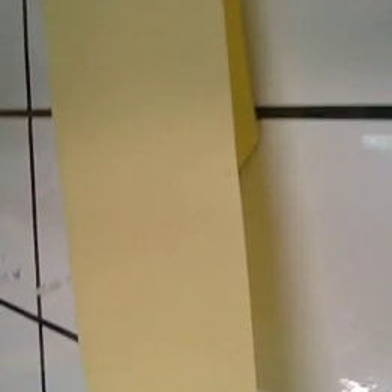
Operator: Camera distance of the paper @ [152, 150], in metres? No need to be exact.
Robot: 0.21 metres
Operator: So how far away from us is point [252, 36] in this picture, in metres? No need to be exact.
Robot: 0.18 metres
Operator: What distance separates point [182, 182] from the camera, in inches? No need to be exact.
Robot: 8 inches
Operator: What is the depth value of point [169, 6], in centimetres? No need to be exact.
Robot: 20 centimetres
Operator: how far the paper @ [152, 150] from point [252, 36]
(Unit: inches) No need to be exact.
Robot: 2 inches
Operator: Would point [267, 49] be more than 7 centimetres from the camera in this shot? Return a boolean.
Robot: true
